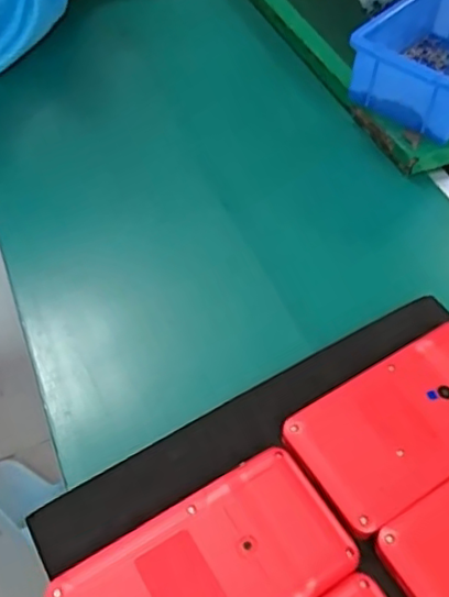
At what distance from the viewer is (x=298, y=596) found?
28.1cm

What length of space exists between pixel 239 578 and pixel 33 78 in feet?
1.428

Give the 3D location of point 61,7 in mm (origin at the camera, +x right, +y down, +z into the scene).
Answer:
(-144, -257, 558)

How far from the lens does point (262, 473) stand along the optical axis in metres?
0.308

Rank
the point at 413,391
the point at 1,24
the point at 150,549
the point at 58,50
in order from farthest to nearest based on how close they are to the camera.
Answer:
the point at 58,50, the point at 1,24, the point at 413,391, the point at 150,549

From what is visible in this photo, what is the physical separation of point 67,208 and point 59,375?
0.171m

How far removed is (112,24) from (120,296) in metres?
0.258

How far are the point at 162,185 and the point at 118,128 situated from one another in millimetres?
67

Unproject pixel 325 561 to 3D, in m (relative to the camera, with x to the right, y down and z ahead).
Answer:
(0.042, 0.109, 0.289)

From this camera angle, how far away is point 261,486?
12.00 inches

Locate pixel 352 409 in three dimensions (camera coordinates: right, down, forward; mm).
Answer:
(63, 53, 333)

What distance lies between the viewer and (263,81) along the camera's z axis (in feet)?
1.819

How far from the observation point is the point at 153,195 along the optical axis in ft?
2.001

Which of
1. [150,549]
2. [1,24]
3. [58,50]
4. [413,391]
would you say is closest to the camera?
[150,549]

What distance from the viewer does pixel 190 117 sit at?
575mm

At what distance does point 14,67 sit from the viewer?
534 mm

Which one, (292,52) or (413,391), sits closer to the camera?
(413,391)

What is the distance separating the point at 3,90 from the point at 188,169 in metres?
0.172

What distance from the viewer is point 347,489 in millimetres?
309

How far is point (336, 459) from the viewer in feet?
1.039

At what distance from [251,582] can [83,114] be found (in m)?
0.409

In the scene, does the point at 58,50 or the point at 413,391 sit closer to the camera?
the point at 413,391

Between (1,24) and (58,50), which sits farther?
(58,50)
